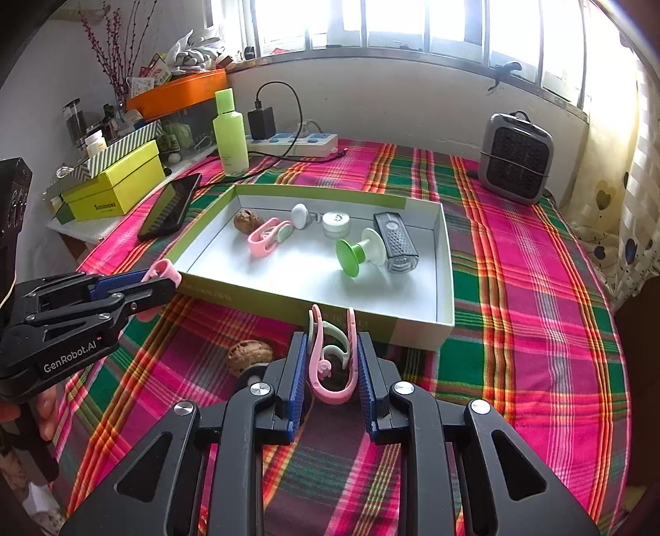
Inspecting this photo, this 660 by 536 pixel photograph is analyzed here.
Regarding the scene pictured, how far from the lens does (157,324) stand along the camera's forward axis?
0.628 feet

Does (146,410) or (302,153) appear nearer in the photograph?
(146,410)

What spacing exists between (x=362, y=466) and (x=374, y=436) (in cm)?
8.3

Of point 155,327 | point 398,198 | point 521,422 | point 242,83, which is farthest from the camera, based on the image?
point 242,83

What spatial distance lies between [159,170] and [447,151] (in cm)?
65.3

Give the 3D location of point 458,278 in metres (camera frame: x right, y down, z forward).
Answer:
(0.120, 0.001, 0.212)

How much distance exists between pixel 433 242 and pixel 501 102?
463 mm

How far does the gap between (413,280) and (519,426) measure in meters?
0.152

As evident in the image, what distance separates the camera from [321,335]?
114 mm

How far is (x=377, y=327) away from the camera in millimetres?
160

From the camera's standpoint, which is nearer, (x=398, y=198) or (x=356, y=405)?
(x=356, y=405)

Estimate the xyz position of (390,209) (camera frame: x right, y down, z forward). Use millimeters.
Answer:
(65, -70, 254)

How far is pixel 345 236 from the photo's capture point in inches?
9.86

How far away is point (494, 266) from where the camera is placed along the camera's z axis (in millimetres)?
218

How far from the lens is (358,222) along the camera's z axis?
0.267m

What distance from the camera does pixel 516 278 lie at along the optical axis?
208mm

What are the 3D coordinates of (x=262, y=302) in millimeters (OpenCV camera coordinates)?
(-47, 18, 175)

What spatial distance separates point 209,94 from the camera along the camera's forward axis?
0.447m

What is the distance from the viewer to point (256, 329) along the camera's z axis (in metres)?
0.187

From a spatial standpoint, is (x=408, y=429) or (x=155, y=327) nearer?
(x=408, y=429)

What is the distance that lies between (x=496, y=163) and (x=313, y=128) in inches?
14.45

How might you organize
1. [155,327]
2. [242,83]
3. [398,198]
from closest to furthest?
1. [155,327]
2. [398,198]
3. [242,83]

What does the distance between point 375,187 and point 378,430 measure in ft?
1.044
